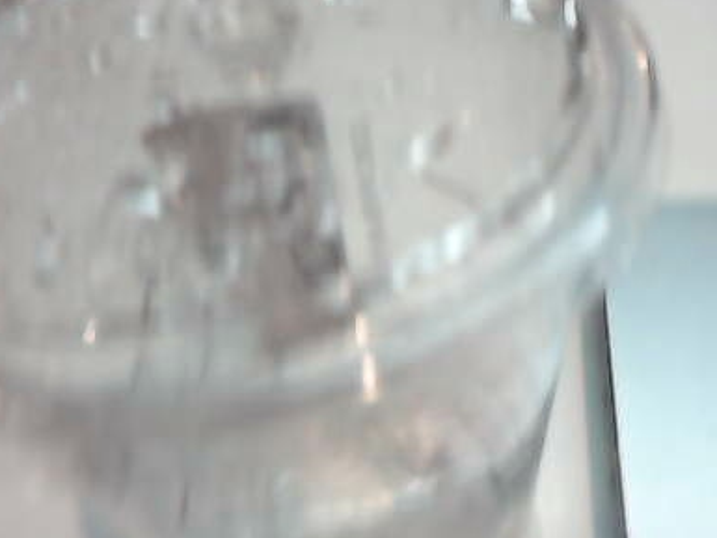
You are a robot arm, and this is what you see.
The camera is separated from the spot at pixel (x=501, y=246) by 24.4 cm.
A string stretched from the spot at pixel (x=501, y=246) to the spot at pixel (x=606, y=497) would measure 8.6 cm.
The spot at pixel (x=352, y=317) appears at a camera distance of 23.3 cm.
